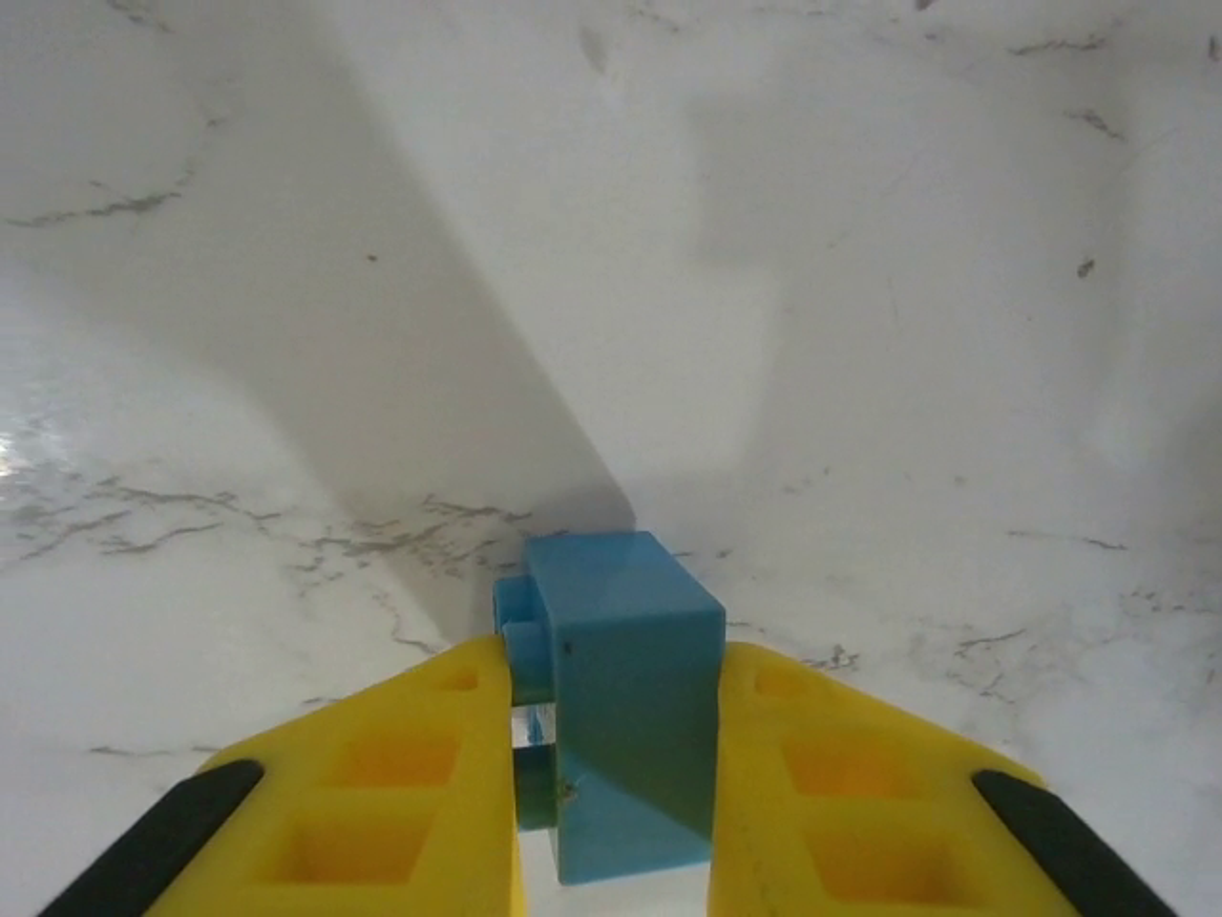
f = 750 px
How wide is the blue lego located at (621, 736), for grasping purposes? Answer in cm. about 2.0 cm
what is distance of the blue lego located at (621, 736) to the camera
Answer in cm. about 8.2 cm
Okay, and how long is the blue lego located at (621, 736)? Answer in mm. about 43 mm
